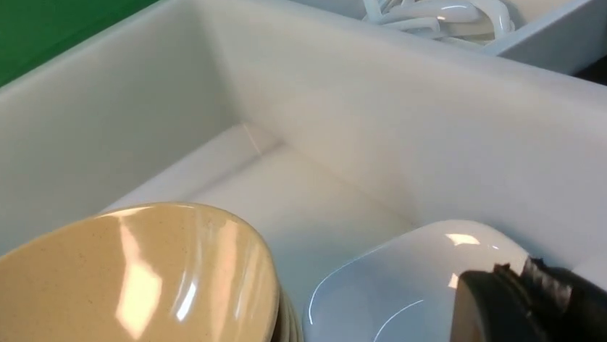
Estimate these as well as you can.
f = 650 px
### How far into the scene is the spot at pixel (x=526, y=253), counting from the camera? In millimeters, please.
366 millimeters

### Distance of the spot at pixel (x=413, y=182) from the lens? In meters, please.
0.455 meters

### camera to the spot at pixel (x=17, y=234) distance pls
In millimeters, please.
603 millimeters

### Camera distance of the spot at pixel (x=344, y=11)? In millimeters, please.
719 millimeters

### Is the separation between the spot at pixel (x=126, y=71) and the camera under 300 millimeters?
no

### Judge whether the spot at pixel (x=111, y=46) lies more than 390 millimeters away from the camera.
yes

